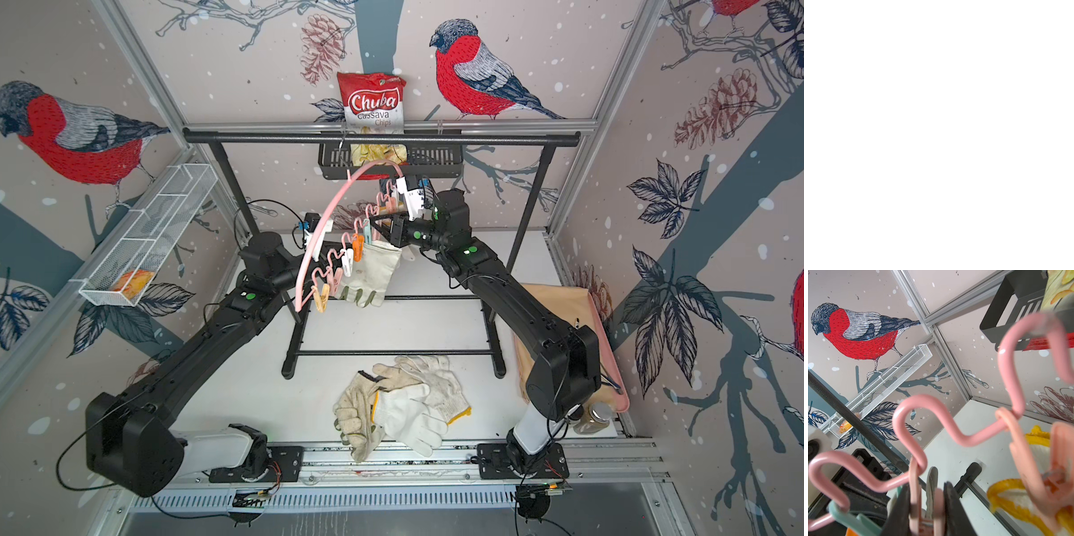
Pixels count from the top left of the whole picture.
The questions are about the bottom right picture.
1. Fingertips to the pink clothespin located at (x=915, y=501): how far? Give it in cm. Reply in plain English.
The fingertips are 2.4 cm from the pink clothespin located at (x=915, y=501).
